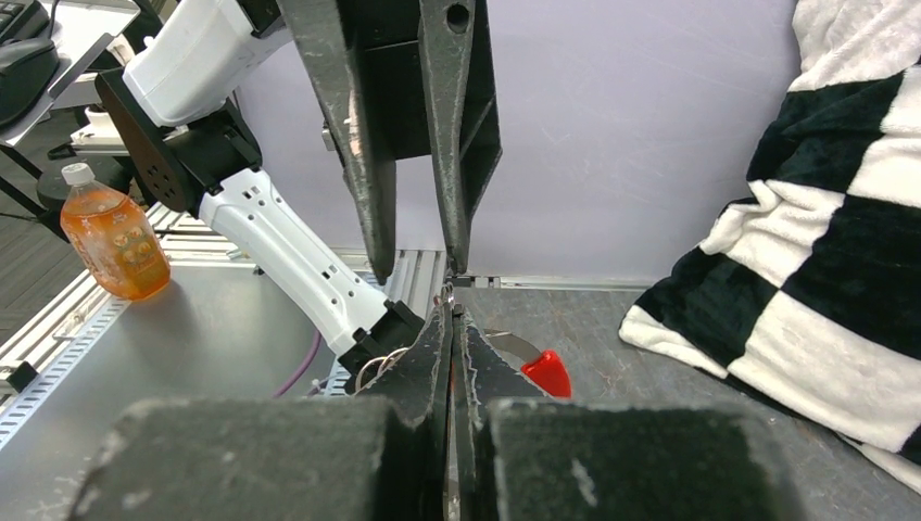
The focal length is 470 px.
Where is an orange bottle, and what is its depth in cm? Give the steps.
Position in the image: (110, 233)
Endpoints: (66, 166), (152, 295)
Size in pixels = sqrt((152 - 66)**2 + (295 - 166)**2) = 155 px
True size ~ 20.6 cm
Depth = focal length * true size / size in pixels = 470 * 20.6 / 155 = 62.5 cm
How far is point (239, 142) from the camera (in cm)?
44.3
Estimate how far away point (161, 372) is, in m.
0.595
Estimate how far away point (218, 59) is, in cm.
32.1
